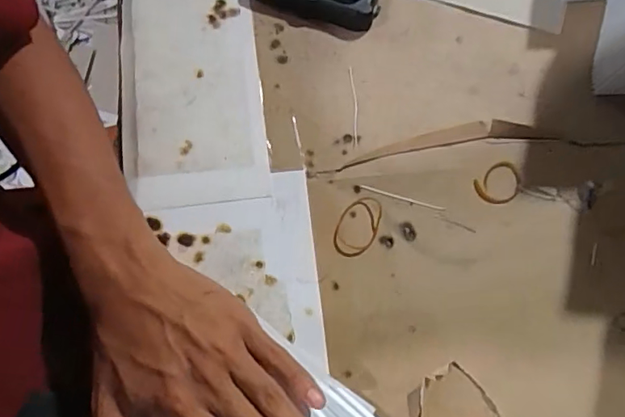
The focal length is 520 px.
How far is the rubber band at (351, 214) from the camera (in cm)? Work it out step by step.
Edges: (369, 197), (346, 258)
Real size ≈ 4.9 cm
Size in pixels = √((369 − 346)² + (258 − 197)²) = 65 px
Distance = focal length × real size / size in pixels = 520 × 4.9 / 65 = 39.2 cm
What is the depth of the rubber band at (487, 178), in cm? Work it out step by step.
Edges: (481, 200), (518, 170)
Real size ≈ 3.8 cm
Size in pixels = √((518 − 481)² + (200 − 170)²) = 48 px
Distance = focal length × real size / size in pixels = 520 × 3.8 / 48 = 41.2 cm
